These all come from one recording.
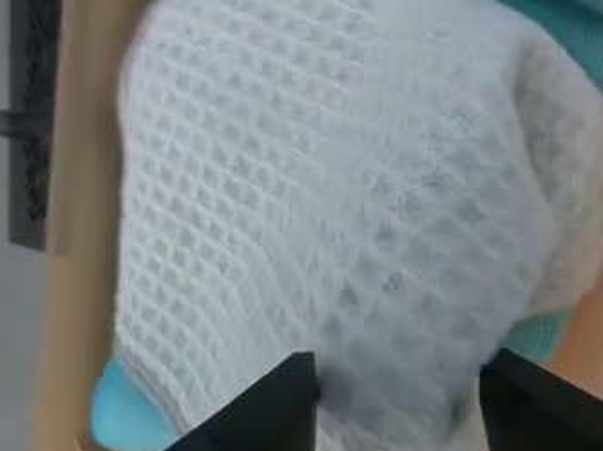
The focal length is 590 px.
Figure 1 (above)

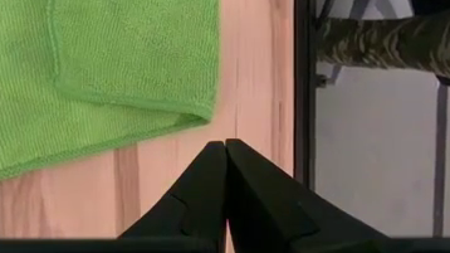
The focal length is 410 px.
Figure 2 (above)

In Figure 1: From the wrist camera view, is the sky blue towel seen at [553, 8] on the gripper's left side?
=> No
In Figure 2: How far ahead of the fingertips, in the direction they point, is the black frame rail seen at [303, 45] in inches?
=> About 8.3 inches.
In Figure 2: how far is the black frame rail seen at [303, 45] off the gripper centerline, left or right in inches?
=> Maybe 3.2 inches to the right.
